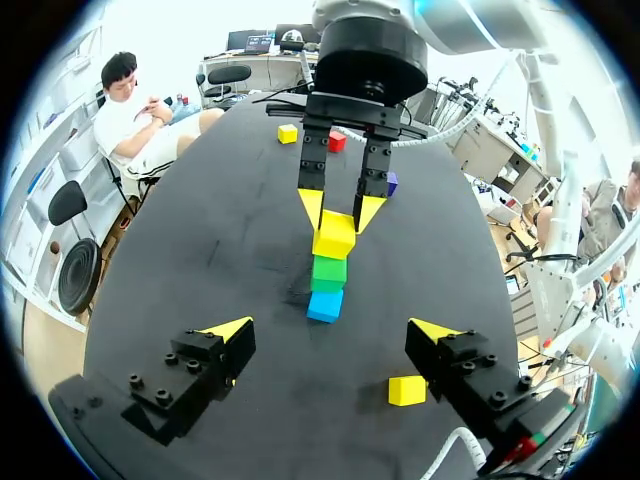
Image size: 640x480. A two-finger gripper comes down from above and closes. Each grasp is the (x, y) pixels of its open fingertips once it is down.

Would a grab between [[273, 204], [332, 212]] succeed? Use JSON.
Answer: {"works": false, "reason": "misses"}

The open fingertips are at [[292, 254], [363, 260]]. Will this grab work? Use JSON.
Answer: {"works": true}

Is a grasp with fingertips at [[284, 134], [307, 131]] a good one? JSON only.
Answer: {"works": false, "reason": "finger_hits_object"}

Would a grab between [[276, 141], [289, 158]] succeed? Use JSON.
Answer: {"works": false, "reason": "misses"}

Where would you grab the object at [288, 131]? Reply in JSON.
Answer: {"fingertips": [[274, 139], [299, 135]]}

